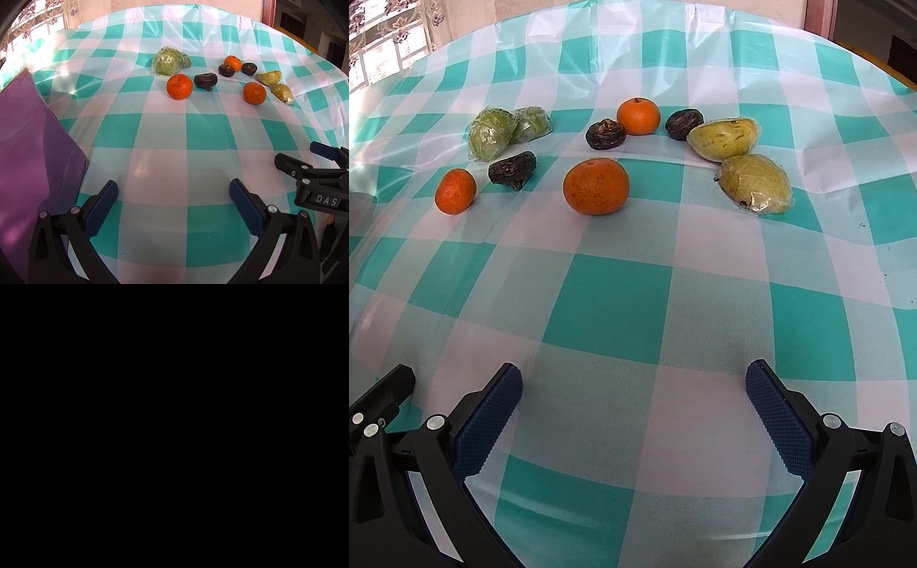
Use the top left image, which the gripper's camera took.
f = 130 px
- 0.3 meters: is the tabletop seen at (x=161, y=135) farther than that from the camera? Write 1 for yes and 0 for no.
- 0
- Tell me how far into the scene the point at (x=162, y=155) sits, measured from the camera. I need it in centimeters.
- 13.4 centimeters
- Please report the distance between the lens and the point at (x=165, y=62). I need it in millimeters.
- 214 millimeters
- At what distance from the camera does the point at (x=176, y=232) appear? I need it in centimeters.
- 9.1 centimeters
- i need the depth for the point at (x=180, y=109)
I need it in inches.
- 7.0 inches
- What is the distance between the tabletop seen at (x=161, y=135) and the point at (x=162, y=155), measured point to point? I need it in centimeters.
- 2.6 centimeters
